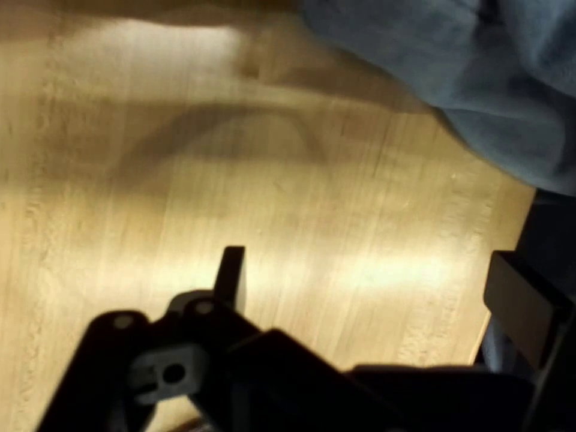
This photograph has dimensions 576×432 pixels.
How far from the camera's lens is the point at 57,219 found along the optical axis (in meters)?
0.179

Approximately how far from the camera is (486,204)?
0.733 feet

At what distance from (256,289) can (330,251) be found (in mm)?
40

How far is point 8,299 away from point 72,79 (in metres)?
0.094

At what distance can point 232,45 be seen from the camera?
176mm

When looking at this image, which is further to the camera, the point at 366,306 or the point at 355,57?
the point at 366,306

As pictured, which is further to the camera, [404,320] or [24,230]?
[404,320]

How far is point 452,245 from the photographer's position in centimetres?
22.5

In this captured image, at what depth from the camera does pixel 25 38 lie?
0.160 metres

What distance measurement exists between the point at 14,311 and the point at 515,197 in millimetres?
240

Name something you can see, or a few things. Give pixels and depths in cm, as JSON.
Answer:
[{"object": "tabletop", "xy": [293, 204], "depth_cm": 20.0}]

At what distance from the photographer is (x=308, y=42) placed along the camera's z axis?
0.599ft

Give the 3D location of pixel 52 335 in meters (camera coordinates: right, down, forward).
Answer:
(-0.102, 0.052, 0.191)

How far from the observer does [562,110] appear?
201 mm

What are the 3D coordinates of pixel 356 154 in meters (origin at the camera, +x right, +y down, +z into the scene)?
(0.031, -0.028, 0.200)

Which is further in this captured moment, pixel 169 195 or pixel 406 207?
pixel 406 207

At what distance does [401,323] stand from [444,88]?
12.1 cm

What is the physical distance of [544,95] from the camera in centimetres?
19.7
